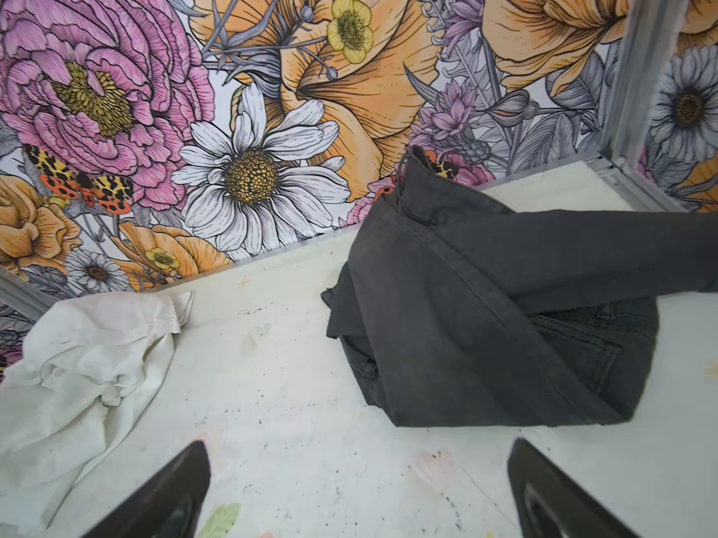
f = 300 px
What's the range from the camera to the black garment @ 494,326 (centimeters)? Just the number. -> 24.9
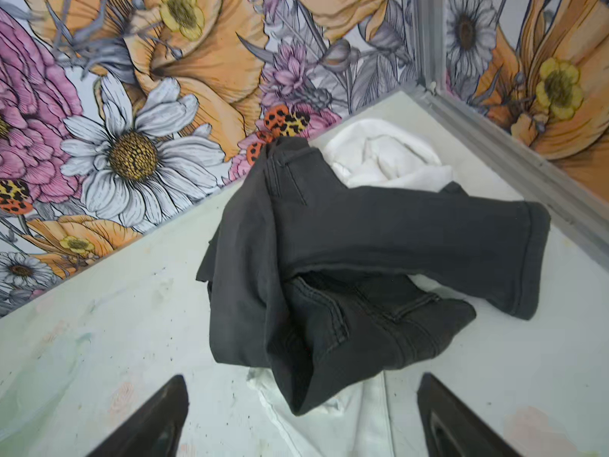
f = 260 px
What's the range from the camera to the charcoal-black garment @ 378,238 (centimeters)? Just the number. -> 23.8
